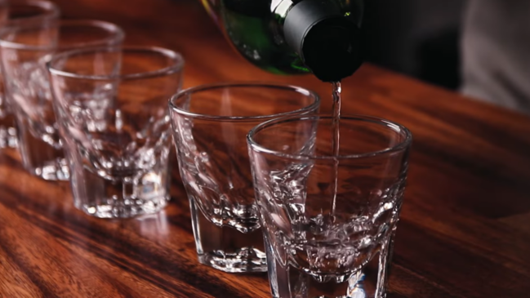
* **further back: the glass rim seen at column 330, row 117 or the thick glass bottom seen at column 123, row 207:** The thick glass bottom.
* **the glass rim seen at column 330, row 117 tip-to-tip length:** 6.1 centimetres.
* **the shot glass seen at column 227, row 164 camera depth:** 49.4 centimetres.
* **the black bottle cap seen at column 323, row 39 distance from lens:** 45.6 centimetres.
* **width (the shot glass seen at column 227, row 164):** 5.9 centimetres.
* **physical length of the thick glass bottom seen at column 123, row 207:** 4.2 centimetres.
